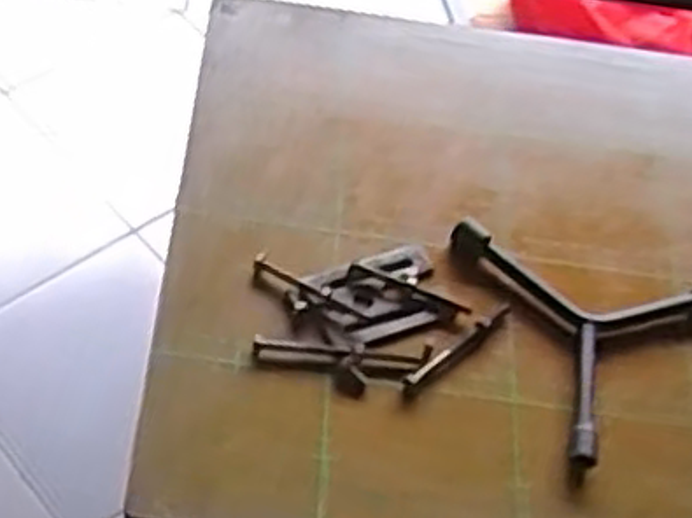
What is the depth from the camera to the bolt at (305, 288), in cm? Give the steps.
Edge pixels: (256, 257), (365, 320)
Real span parallel to the image plane ~ 7.2 cm
Span in the image = sqrt((365 - 256)**2 + (320 - 257)**2) = 126 px
Focal length ~ 1070 px
Distance = focal length * real span / span in the image = 1070 * 7.2 / 126 = 61.1 cm
